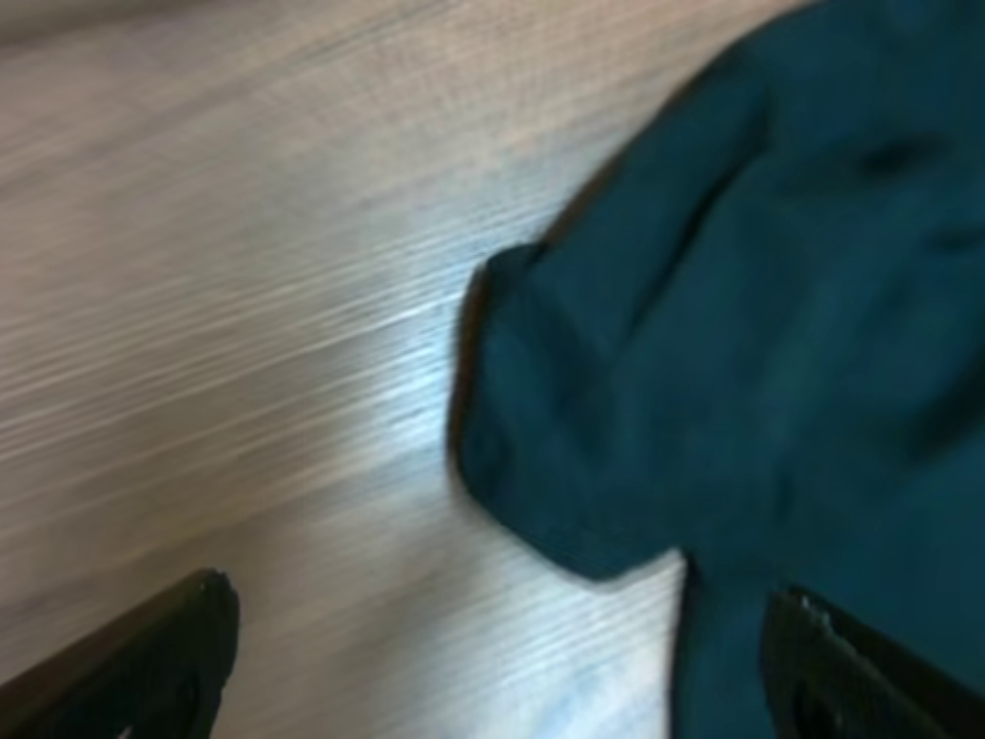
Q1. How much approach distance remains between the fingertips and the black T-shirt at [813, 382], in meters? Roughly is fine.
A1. About 0.15 m, forward only.

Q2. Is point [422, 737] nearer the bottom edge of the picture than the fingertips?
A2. Yes.

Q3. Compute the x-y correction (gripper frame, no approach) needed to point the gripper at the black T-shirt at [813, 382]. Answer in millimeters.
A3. Shift 117 mm to the right and 41 mm down.

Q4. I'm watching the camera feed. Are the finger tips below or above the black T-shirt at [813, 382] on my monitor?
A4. The finger tips appear below the black T-shirt at [813, 382] in the photo.

